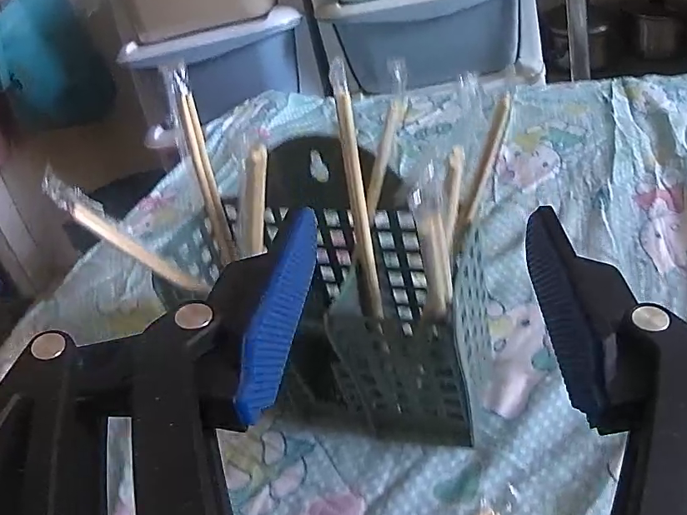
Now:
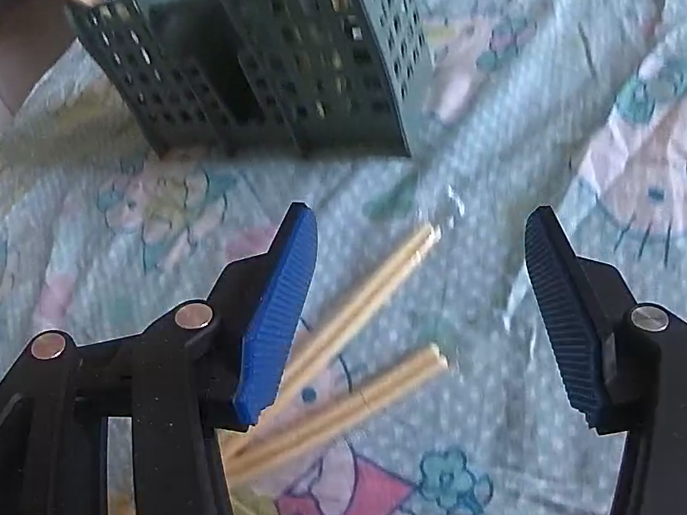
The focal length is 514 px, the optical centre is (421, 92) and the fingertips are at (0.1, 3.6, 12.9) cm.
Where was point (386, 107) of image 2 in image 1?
[460, 416]
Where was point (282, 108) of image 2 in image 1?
[363, 402]
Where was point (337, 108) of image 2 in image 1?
[414, 409]
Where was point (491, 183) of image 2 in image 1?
[542, 477]
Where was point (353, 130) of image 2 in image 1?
[425, 423]
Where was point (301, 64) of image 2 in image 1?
[386, 371]
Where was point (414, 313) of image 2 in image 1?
out of view
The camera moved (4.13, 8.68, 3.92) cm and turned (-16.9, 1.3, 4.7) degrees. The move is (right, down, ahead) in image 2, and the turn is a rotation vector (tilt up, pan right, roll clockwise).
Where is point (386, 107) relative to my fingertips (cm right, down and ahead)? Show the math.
In image 1: (460, 416)
Lens distortion: too large to triangulate
Depth ≈ 22.7 cm
Right of the camera = (x − centre x) × depth / focal length = (386 − 421) × 22.7 / 514 = -1.5 cm
Down from the camera = (y − centre y) × depth / focal length = (107 − 92) × 22.7 / 514 = 0.7 cm
From the fingertips = (right, down, depth) − fingertips = (-1.5, 0.7, 22.7) − (0.1, 3.6, 12.9) = (-1.6, -2.9, 9.8) cm
If I closed now, would that point be between the fingertips? no
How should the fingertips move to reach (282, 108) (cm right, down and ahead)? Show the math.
In image 1: (363, 402)
Lens distortion: too large to triangulate
Depth ≈ 23.8 cm
Right of the camera ≈ -6.6 cm
Down from the camera ≈ 0.8 cm
From the fingertips = (right, down, depth) − fingertips = (-6.6, 0.8, 23.8) − (0.1, 3.6, 12.9) = (-6.7, -2.8, 10.9) cm
If I closed now, would that point be between the fingertips? no
